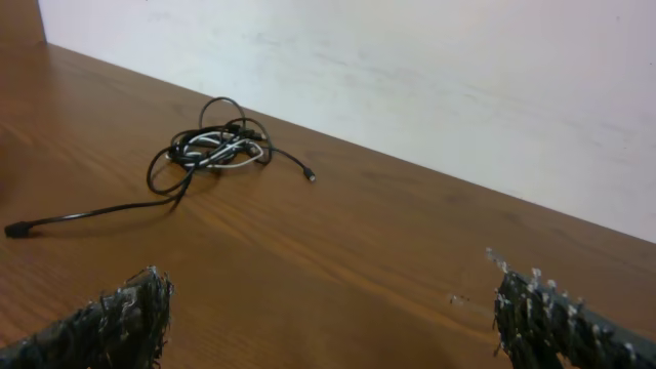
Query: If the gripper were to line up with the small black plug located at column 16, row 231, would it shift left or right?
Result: left
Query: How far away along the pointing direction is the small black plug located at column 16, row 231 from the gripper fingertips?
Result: 18.9 cm
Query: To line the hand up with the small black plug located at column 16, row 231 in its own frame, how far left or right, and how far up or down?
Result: left: 29.1 cm and down: 9.9 cm
